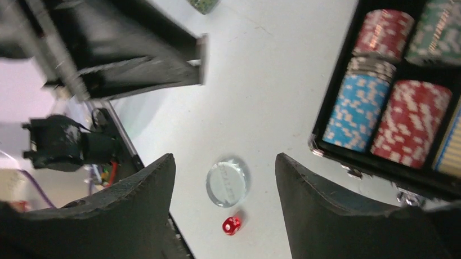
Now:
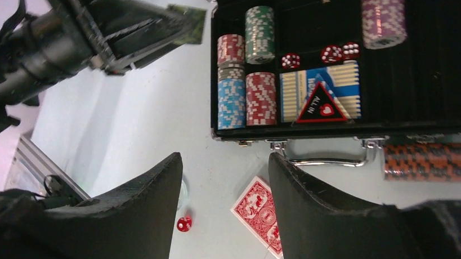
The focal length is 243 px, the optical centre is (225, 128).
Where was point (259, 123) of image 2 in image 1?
[400, 160]
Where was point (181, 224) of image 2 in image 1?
[228, 226]
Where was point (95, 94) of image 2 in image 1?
hidden
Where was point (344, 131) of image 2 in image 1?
out of view
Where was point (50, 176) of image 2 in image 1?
[98, 109]
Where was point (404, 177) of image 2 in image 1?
out of view
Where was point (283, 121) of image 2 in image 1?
[436, 170]
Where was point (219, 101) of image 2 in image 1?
[340, 101]
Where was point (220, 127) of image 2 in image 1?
[329, 140]
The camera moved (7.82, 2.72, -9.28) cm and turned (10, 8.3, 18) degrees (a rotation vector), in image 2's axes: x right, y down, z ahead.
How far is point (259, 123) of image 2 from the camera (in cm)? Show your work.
Match in image 1: (400, 160)
Lens distortion: small
Without the rotation = (400, 160) rotated by (-10, -8.3, -18) degrees = (362, 152)
Shift in x = 362 − 259 = 103 px
Pixels from centre = 362 − 225 = 137 px
Depth = (focal length × move right − pixels from centre × move ahead) / shift = (243 × 7.82 − 137 × (-9.28)) / 103 = (1900.26 − (-1271.36)) / 103 = 3171.62 / 103 = 30.8 cm
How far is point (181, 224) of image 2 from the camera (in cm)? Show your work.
Match in image 1: (228, 226)
Lens distortion: small
Without the rotation = (228, 226) rotated by (-10, -8.3, -18) degrees = (232, 278)
Shift in y = 278 − 224 = 54 px
Pixels from centre = 278 − 128 = 150 px
Depth = (focal length × move down − pixels from centre × move ahead) / shift = (243 × 2.72 − 150 × (-9.28)) / 54 = (660.96 − (-1392)) / 54 = 2052.96 / 54 = 38.0 cm
